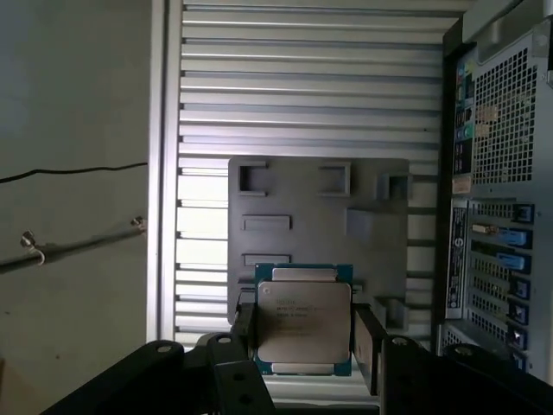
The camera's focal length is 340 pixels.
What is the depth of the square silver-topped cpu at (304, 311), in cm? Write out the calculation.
Physical size ≈ 3.8 cm
Edge pixels: (304, 282), (304, 363)
Apparent size = 363 - 282 = 81 px
Distance from the camera = focal length × physical size / apparent size = 340 × 3.8 / 81 = 16.0 cm
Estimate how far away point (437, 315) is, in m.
0.408
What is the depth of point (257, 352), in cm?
16.0
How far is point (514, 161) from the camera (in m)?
0.291
